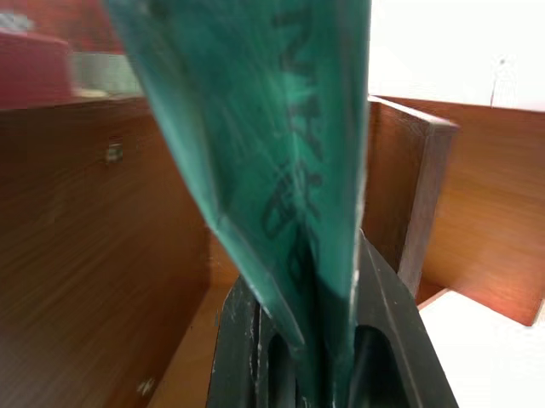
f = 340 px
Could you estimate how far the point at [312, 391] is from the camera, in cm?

6.5

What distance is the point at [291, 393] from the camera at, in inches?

2.6

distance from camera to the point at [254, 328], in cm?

6.5

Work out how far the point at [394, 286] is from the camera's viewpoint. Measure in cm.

7.2

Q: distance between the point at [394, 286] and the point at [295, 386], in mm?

29

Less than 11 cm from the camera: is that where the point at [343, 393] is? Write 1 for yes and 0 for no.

1

